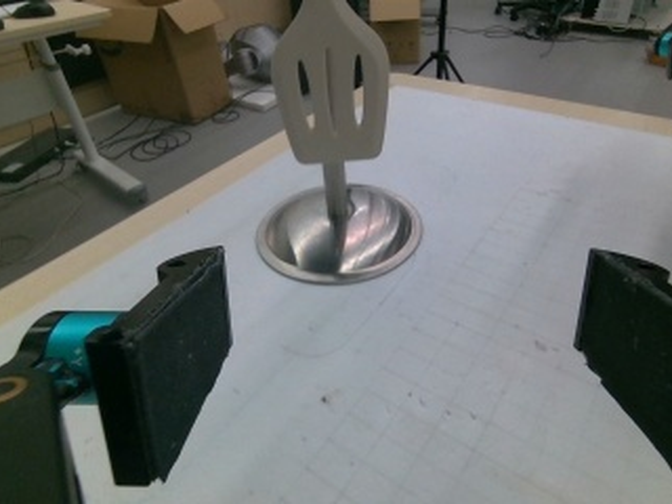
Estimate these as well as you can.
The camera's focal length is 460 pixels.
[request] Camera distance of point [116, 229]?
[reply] Approximately 0.477 m
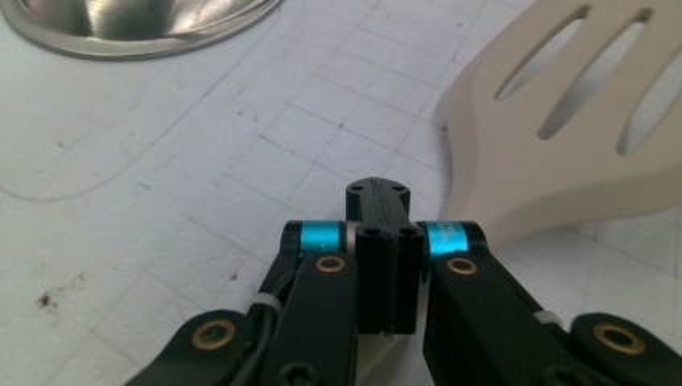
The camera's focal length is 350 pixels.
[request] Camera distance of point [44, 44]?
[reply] Approximately 0.153 m
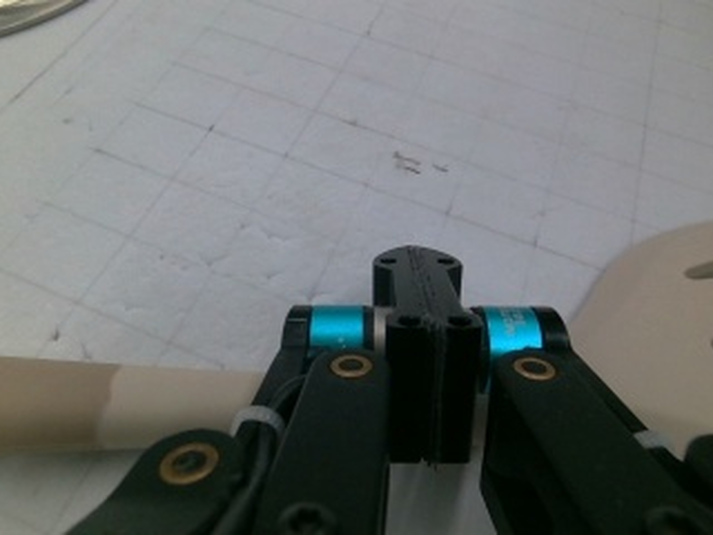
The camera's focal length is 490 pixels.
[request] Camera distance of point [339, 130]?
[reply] Approximately 0.141 m
